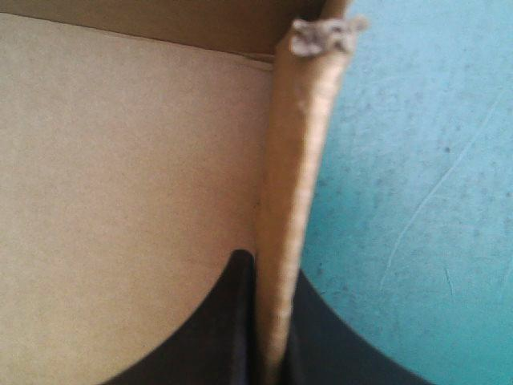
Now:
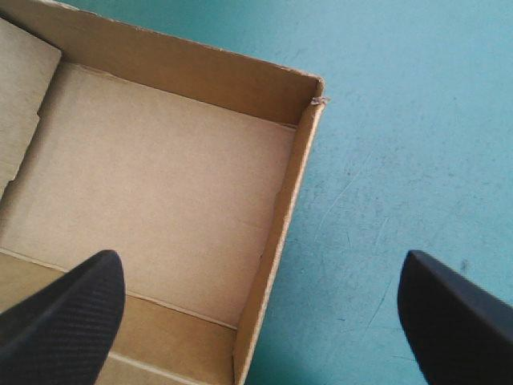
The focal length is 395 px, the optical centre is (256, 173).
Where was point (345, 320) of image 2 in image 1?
out of view
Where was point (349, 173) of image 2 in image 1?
[449, 149]
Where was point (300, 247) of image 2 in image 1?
[350, 301]
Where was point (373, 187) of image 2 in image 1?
[502, 173]
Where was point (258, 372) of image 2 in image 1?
out of view
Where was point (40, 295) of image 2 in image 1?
on the gripper
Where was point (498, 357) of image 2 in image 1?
on the gripper
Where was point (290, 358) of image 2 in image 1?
out of view
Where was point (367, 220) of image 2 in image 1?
[486, 243]
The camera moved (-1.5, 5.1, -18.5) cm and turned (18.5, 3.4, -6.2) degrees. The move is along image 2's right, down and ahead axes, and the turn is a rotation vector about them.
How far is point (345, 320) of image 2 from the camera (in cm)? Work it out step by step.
Match in image 1: out of view, so can't triangulate
Depth ≈ 32.4 cm
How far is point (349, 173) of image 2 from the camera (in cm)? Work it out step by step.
Match in image 1: (449, 149)
Lens distortion: small
With the camera's turn undone = (449, 149) rotated by (-18.5, -3.4, 6.2) degrees = (422, 298)
Parallax in y = 298 − 173 = 125 px
Pixels from centre = 298 − 173 = 125 px
Depth = (focal length × move down − pixels from centre × move ahead) / parallax = (395 × 5.1 − 125 × (-18.5)) / 125 = (2014.5 − (-2312.5)) / 125 = 4327 / 125 = 34.6 cm
